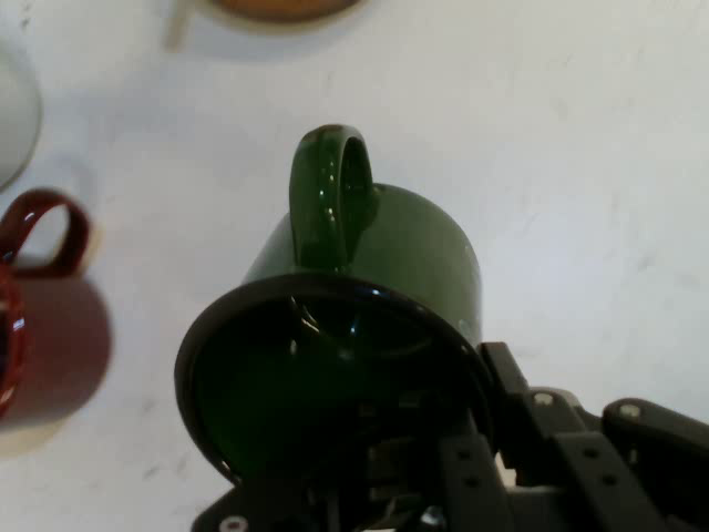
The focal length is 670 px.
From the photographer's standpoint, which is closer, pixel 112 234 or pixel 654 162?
pixel 654 162

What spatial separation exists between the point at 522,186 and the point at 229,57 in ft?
0.551

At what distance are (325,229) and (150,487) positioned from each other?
0.242 metres

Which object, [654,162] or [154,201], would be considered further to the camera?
[154,201]

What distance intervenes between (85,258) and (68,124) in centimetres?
7.4

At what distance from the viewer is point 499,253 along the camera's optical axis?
12.95 inches

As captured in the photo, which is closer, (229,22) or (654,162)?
(654,162)

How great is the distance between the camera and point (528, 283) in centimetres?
32.5

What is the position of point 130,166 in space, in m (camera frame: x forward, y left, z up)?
(0.358, 0.119, 0.053)

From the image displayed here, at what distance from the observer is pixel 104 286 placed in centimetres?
35.2

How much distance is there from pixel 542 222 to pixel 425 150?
0.223 feet

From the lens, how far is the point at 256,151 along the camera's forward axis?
0.351 m

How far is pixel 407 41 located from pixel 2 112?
0.204m

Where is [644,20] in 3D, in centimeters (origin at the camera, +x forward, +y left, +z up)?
(33.4, -14.3, 12.1)

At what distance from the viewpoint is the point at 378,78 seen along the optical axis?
13.68 inches

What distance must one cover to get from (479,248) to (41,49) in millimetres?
262

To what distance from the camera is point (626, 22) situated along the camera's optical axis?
335mm

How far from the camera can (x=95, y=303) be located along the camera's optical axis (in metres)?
0.341

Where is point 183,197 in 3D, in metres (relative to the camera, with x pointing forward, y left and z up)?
(0.352, 0.090, 0.036)

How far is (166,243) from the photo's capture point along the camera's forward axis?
351mm

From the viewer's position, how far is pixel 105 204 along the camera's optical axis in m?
0.357
